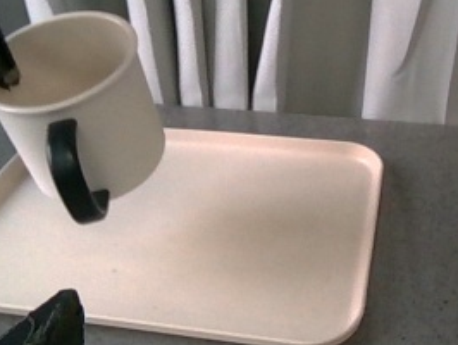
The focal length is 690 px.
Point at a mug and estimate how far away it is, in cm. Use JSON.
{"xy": [80, 121], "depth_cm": 37.7}
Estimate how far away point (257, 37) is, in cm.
63.1
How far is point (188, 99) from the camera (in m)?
0.679
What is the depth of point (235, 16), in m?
0.607
